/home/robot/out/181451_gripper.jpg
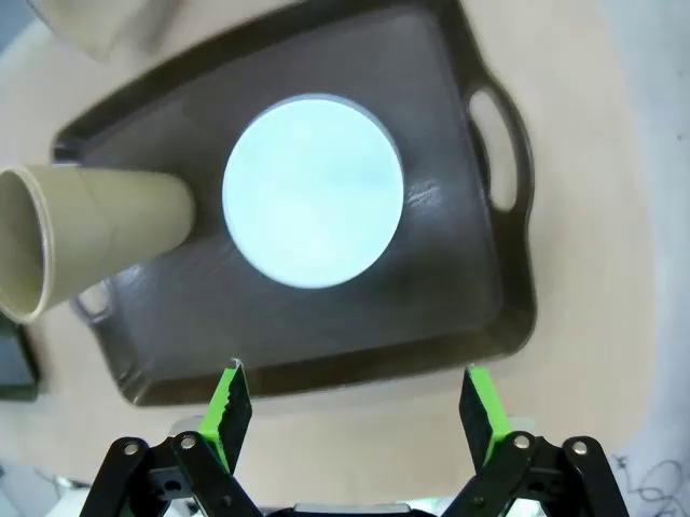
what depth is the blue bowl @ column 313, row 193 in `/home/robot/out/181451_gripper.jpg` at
It's about 23.3 centimeters away.
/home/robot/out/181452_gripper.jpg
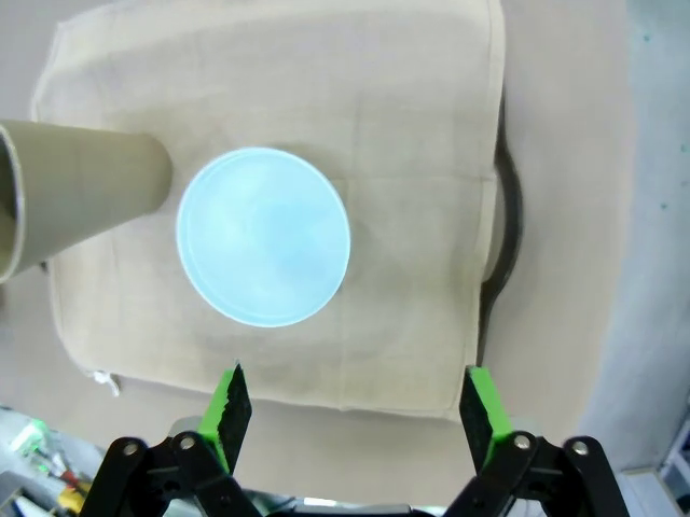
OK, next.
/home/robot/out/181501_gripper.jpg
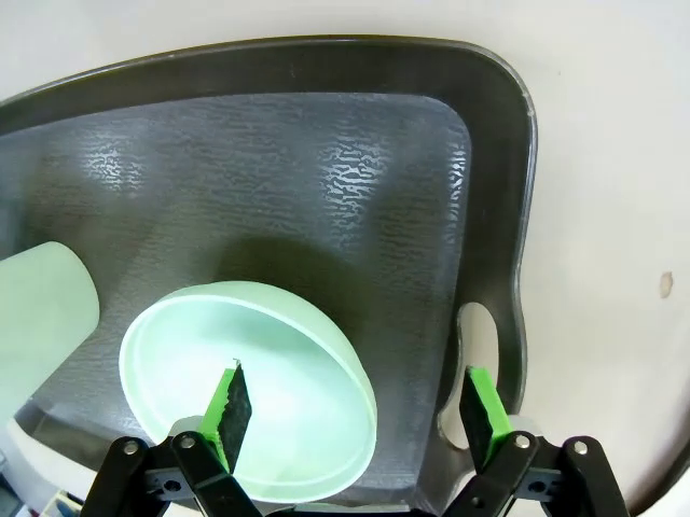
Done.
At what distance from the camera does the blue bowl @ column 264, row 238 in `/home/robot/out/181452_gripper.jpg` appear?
That's 24.0 centimeters.
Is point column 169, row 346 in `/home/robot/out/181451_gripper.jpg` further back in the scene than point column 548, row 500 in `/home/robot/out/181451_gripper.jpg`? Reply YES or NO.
YES
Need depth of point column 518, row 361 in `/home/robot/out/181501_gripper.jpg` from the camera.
Its depth is about 14.3 centimeters.
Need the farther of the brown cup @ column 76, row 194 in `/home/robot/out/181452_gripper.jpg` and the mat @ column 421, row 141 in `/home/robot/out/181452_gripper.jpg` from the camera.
The mat, I'd say.
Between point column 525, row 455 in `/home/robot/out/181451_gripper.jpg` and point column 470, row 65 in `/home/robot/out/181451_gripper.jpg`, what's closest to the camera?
Point column 525, row 455 in `/home/robot/out/181451_gripper.jpg` is closer to the camera.
